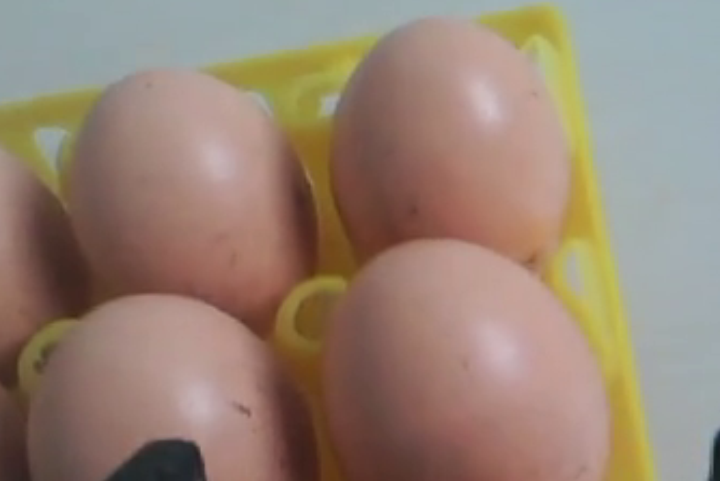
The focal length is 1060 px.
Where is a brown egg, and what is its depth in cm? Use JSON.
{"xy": [462, 385], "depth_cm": 14.4}
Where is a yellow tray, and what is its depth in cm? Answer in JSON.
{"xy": [300, 85], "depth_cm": 20.8}
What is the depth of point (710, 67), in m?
0.249
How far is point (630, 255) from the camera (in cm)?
22.7
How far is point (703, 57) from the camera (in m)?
0.251
